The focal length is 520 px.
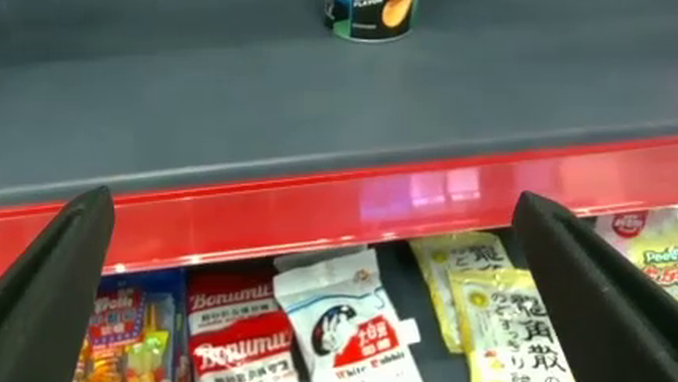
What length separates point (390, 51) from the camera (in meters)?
0.372

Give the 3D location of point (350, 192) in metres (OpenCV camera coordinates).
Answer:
(0.005, 0.002, 0.272)

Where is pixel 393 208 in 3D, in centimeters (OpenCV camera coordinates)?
(2.8, 1.0, 28.0)

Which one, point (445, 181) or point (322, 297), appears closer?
point (445, 181)

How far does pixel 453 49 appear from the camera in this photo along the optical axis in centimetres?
37.5

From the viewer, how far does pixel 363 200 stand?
275 mm

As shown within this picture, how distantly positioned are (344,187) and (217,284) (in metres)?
0.476

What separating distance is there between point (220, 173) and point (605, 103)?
0.744ft

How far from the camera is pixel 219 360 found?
1.918 ft

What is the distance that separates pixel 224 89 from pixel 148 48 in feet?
0.281

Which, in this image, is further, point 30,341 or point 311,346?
point 311,346

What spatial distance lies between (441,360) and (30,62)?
1.808 ft

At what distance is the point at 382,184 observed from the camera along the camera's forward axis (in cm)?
27.4

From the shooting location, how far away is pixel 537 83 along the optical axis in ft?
1.126

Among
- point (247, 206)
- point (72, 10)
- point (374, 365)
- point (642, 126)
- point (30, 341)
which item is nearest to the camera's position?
point (30, 341)

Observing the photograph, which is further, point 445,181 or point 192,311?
point 192,311

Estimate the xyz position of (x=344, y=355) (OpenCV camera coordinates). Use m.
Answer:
(0.006, 0.195, 0.604)

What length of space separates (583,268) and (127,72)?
315mm

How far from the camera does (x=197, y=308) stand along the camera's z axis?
66.1cm

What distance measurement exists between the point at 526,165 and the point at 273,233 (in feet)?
0.459

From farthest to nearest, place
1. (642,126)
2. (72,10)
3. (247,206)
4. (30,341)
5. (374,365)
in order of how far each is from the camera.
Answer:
1. (374,365)
2. (72,10)
3. (642,126)
4. (247,206)
5. (30,341)

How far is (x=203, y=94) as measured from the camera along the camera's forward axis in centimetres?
32.1

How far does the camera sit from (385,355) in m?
0.613
